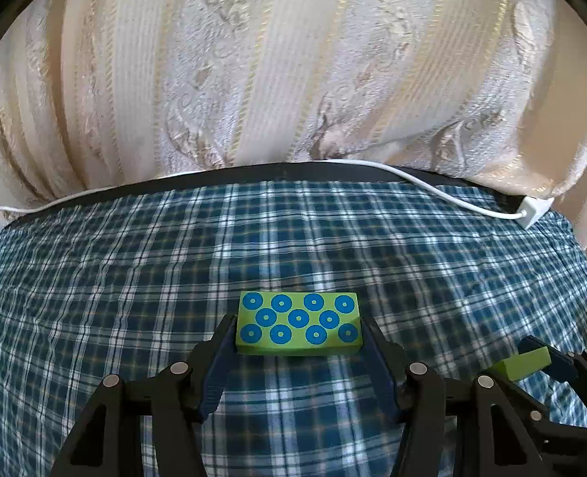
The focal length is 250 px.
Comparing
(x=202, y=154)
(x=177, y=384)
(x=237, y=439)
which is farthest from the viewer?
(x=202, y=154)

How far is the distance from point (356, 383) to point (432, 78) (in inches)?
12.08

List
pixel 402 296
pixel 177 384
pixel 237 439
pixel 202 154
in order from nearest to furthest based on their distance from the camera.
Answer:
1. pixel 177 384
2. pixel 237 439
3. pixel 402 296
4. pixel 202 154

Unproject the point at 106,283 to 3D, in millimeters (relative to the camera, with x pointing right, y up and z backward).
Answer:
(-170, -38, -171)

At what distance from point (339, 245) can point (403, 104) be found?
0.189m

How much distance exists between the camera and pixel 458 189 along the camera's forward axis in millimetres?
303

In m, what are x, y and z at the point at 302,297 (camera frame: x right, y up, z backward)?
(0.005, -0.029, -0.116)

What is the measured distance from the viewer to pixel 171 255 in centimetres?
19.8

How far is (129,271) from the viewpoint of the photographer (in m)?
0.182

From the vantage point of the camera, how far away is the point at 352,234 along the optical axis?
0.223 meters

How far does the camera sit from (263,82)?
0.753ft

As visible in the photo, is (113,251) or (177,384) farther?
(113,251)

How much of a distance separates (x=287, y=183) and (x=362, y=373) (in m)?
0.218

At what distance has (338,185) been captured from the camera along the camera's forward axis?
28.6 centimetres

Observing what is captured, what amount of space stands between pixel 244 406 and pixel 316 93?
291mm

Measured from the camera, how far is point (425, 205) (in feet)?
0.879

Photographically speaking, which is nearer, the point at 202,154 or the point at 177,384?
the point at 177,384

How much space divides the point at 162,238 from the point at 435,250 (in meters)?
0.268

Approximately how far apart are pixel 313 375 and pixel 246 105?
27.2 cm

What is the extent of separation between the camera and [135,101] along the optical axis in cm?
20.5

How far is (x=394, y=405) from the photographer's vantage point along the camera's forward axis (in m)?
0.058

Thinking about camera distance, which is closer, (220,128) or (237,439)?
(237,439)

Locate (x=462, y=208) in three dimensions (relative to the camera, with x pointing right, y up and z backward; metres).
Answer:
(0.228, 0.044, -0.272)
